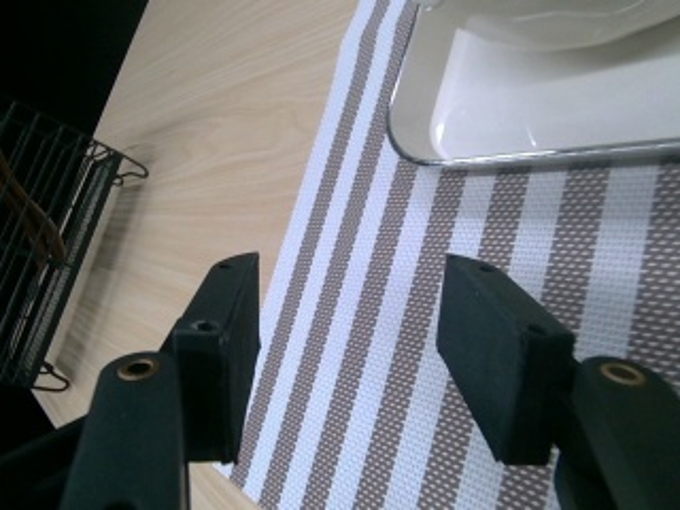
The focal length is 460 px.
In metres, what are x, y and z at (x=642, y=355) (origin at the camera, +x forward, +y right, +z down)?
(0.116, 0.072, 0.024)

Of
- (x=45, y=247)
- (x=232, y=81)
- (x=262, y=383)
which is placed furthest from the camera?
(x=45, y=247)

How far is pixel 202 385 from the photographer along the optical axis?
7.3cm

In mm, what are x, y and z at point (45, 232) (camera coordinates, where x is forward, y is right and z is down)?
(367, -247, -19)

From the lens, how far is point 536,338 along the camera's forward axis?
2.80 inches

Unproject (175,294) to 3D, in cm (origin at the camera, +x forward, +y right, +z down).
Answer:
(29.1, -10.7, 2.6)

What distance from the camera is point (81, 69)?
1.049 meters

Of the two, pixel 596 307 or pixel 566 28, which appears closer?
pixel 596 307

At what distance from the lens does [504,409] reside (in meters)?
0.077

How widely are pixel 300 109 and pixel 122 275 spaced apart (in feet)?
0.698

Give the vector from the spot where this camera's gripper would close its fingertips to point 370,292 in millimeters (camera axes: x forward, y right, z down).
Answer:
(67, 11, 6)

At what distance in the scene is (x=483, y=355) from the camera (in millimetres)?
85

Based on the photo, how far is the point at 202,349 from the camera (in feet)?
0.232

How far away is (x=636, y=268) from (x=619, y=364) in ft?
0.209

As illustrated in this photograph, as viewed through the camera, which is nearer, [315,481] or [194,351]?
[194,351]

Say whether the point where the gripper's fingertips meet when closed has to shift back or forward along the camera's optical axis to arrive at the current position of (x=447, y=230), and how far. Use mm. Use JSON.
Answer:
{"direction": "forward", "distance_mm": 53}

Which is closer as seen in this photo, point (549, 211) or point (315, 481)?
point (549, 211)

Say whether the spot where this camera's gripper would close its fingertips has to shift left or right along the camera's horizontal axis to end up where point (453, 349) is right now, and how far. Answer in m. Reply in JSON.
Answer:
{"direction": "right", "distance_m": 0.023}

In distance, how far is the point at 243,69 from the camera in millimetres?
335

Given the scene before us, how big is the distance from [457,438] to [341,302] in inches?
2.77

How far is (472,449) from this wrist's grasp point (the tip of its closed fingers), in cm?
6.4

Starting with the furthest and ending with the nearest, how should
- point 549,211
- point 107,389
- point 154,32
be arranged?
1. point 154,32
2. point 549,211
3. point 107,389

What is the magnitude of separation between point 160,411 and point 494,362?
2.14 inches

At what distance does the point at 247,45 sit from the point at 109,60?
0.942 metres

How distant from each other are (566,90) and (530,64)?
19mm

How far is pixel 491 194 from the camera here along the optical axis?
0.159 m

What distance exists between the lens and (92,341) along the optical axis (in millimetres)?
362
